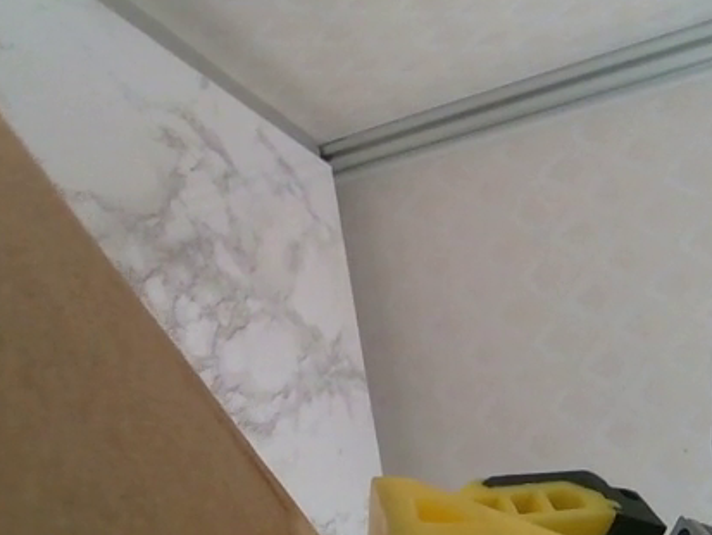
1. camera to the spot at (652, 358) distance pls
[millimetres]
647 mm
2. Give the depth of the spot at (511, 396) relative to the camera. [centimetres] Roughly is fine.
68 cm
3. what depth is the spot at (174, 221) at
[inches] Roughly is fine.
16 in
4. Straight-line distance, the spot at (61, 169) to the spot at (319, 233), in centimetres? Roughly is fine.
34 cm
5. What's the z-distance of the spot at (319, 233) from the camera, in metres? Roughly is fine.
0.65 m
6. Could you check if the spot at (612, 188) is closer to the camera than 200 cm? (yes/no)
yes
